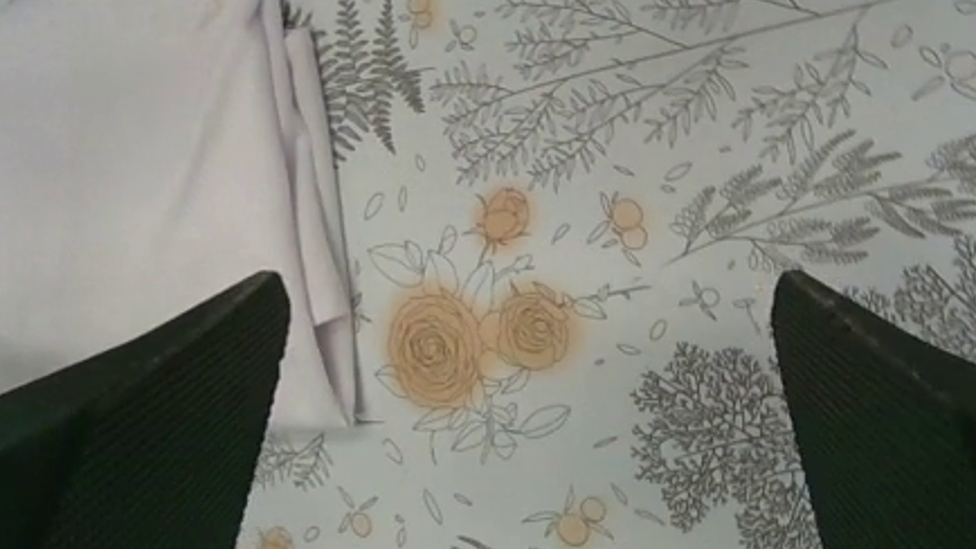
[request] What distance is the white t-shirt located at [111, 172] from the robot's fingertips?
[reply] Around 11.2 inches, I'd say.
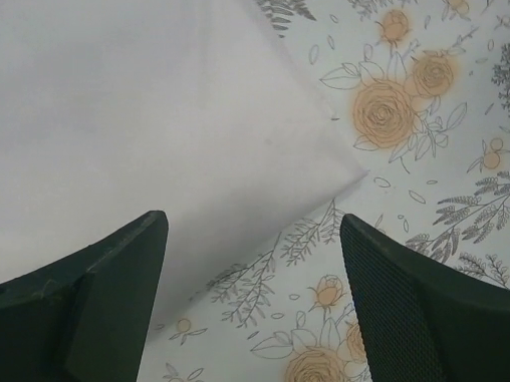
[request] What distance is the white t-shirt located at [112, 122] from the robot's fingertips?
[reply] Around 4.4 inches, I'd say.
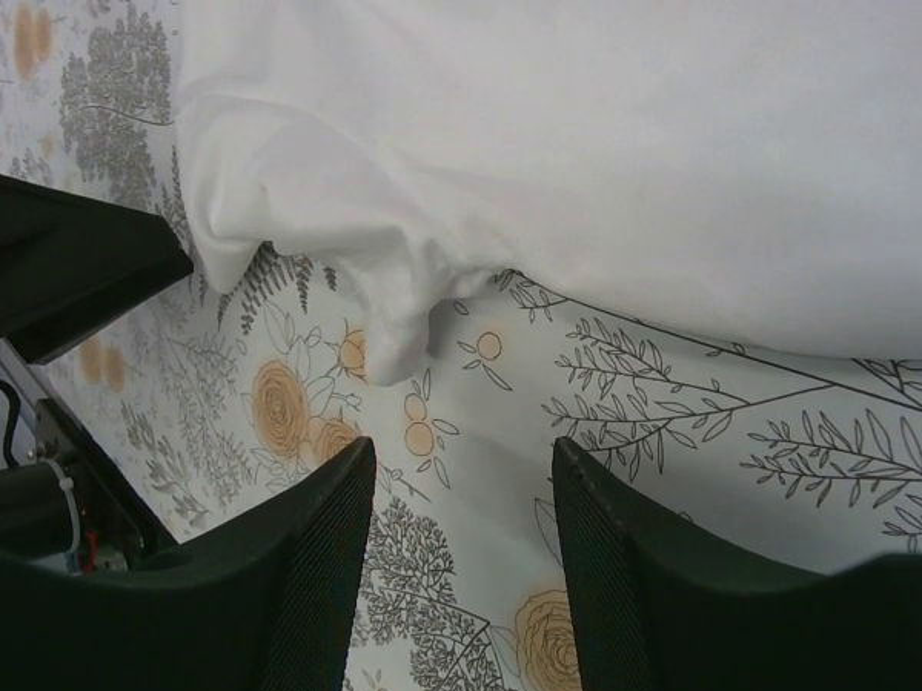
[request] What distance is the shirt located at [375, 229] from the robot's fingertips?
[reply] Around 2.4 inches, I'd say.
